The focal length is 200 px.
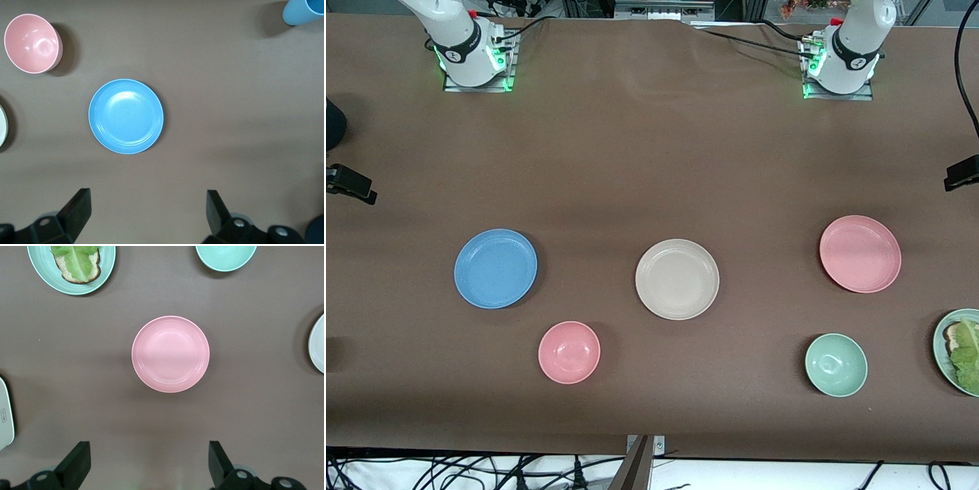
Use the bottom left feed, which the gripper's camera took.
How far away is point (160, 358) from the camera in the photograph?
1.752 ft

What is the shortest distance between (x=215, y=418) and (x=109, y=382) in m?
0.32

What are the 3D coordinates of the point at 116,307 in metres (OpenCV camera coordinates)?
(-0.113, -0.151, 0.506)

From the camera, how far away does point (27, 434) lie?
1.989 feet

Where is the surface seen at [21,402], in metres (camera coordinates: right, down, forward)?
(-0.408, 0.099, 0.579)

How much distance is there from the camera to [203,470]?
2.066 ft

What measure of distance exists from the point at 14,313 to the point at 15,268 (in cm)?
10.6

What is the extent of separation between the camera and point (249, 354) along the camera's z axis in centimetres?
53.0

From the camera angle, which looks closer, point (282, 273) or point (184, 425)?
point (282, 273)

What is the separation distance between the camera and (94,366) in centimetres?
54.7

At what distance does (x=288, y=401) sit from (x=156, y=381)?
0.38 meters

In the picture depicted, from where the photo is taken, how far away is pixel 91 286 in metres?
0.48

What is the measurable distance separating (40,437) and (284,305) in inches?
30.60

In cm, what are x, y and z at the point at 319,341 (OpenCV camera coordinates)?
(40.3, -6.8, 51.0)

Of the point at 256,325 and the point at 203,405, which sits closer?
the point at 256,325

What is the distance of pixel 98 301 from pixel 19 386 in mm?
335

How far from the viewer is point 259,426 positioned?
58.5 cm

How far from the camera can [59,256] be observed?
0.46 m

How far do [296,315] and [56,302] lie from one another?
0.61 meters

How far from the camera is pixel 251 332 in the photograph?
1.689ft

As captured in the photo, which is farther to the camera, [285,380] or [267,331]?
[285,380]
